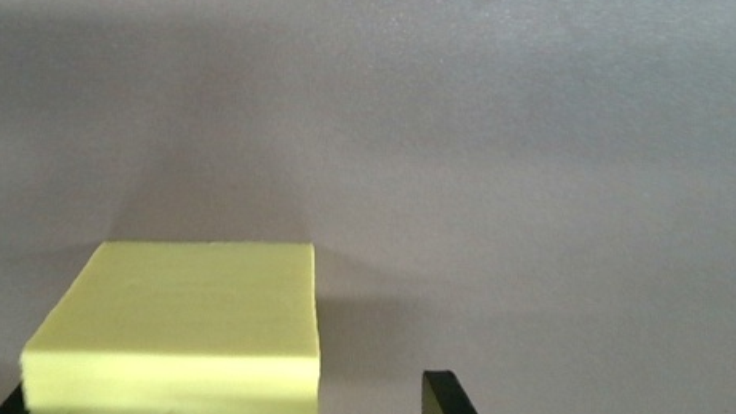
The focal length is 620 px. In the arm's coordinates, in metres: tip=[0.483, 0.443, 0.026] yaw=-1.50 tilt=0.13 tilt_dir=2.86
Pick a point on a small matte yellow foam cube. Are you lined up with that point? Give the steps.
Small matte yellow foam cube: pixel (173, 368)
Going straight down, the gripper lands at: (241, 384)
Error right in the image ≈ -0.009 m
Error up in the image ≈ 0.028 m
Image right, in the arm's axes = (cos(yaw), sin(yaw)) = (cos(-1.50), sin(-1.50)) = (0.071, -0.997)
Image up, in the arm's axes = (-sin(yaw), cos(yaw)) = (0.997, 0.071)
Move = error right × image right + error up × image up = -0.009 × (0.071, -0.997) + 0.028 × (0.997, 0.071) = (0.027, 0.011) m
Goal = tip + move = (0.483, 0.443) + (0.027, 0.011) = (0.510, 0.454) m
Length of the move = √(0.027² + 0.011²) = 0.029 m
Lined up (within 0.02 m)? 0.029 ≥ 0.02, so no
